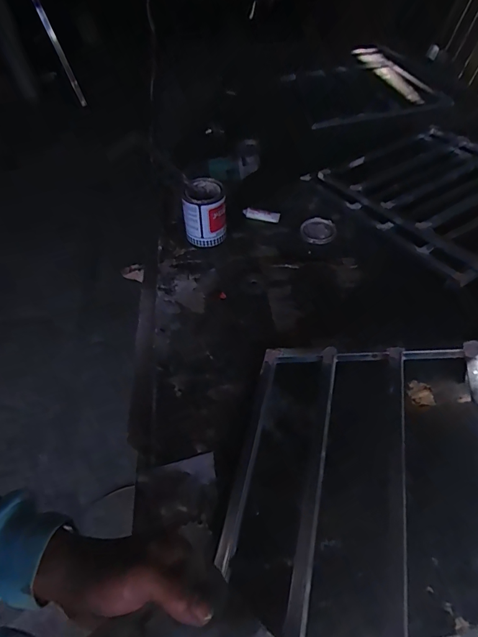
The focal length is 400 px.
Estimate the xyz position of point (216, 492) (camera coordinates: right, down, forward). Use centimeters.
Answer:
(-3.4, 27.0, 61.4)

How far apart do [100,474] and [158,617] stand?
4.251 ft

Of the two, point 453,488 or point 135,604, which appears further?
point 453,488

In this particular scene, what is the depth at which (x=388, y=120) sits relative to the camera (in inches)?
52.95

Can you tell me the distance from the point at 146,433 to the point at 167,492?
10.7cm

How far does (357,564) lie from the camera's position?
55.5 cm

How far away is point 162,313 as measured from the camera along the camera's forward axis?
849 mm

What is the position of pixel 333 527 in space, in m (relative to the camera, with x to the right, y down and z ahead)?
(0.140, 0.310, 0.586)

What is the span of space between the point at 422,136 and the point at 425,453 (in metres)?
1.039

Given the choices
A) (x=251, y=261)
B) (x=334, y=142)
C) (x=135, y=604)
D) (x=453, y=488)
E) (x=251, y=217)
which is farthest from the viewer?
(x=334, y=142)

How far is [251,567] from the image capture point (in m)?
0.582

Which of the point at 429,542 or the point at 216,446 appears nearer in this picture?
the point at 429,542

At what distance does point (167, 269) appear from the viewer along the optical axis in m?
0.950

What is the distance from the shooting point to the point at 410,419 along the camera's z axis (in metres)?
0.681

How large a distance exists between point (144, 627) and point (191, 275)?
71.6cm

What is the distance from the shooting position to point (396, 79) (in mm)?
1558

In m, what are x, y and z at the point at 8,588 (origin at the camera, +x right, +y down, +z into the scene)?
(-0.185, 0.216, 0.316)

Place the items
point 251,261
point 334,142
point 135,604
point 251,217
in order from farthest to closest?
point 334,142, point 251,217, point 251,261, point 135,604

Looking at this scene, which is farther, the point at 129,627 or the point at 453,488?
the point at 453,488

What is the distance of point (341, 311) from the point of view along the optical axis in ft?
2.698

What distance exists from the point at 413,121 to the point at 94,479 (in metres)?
1.707

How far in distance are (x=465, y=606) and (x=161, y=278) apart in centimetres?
79.4

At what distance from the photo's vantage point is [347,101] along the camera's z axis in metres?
1.663
